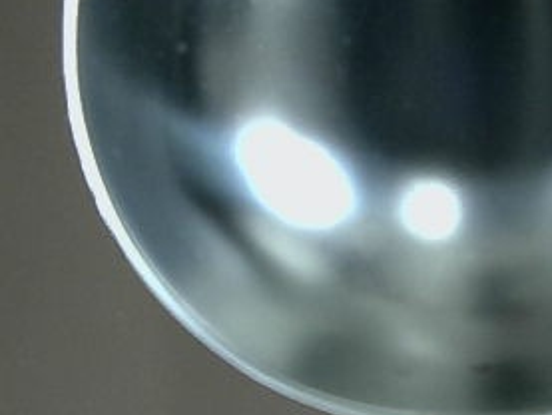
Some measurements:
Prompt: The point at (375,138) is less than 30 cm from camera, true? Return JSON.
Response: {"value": true}

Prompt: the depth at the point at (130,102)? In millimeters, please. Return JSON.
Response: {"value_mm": 136}

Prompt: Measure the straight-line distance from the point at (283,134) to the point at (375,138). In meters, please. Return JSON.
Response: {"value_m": 0.014}

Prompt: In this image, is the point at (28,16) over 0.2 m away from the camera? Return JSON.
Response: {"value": true}

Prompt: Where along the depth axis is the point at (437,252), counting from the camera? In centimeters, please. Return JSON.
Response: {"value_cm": 13.6}

